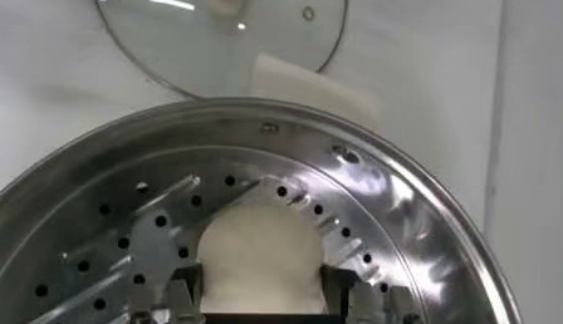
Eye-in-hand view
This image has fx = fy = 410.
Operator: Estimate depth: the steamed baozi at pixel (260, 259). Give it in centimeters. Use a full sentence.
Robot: The camera is separated from the steamed baozi at pixel (260, 259) by 21 cm.
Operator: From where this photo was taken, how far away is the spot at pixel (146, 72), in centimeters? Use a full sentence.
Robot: The camera is separated from the spot at pixel (146, 72) by 39 cm.
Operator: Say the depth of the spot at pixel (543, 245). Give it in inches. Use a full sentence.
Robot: From where the picture was taken, the spot at pixel (543, 245) is about 17 in away.
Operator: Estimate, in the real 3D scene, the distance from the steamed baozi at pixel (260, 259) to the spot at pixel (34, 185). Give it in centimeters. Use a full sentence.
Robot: Taking depth into account, the steamed baozi at pixel (260, 259) and the spot at pixel (34, 185) are 14 cm apart.
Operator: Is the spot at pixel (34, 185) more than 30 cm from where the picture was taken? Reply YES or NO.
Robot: NO
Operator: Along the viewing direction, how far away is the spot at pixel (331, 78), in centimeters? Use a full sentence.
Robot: In this image, the depth of the spot at pixel (331, 78) is roughly 45 cm.
